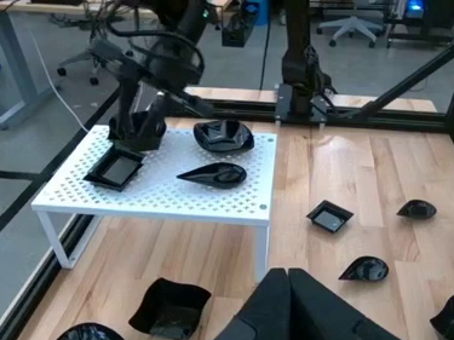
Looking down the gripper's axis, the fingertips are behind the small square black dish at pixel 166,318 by 350 millimetres.
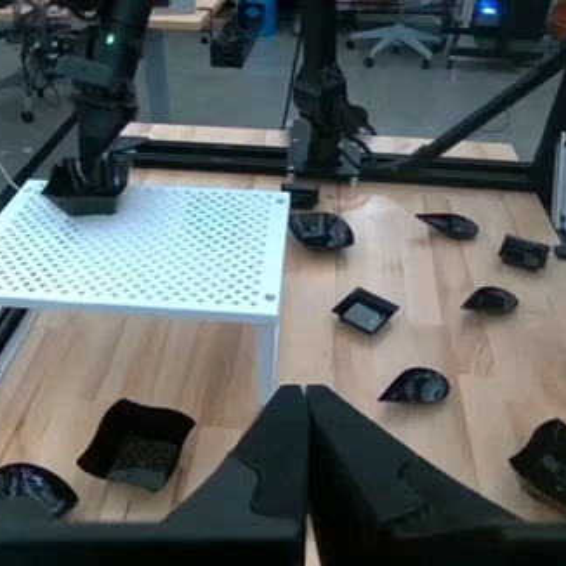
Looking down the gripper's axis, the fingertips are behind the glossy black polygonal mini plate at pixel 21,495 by 304 millimetres.
